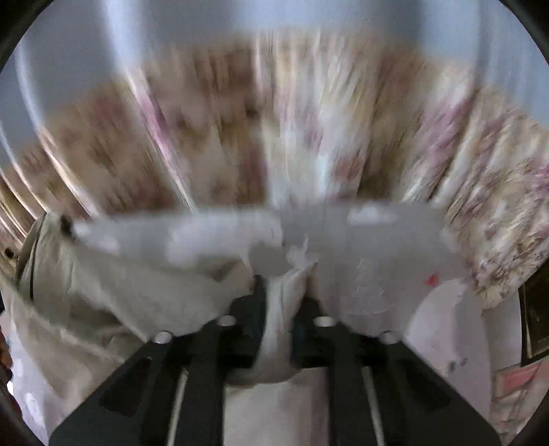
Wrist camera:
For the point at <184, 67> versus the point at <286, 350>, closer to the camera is the point at <286, 350>.
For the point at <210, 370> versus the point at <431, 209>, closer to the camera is the point at <210, 370>.
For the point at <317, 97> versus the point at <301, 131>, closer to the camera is the point at <317, 97>.
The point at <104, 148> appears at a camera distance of 27.9 cm.
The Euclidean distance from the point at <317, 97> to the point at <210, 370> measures 28.3 cm.
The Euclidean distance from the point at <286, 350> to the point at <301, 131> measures 28.0 cm.
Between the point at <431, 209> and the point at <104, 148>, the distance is 61.5 cm.
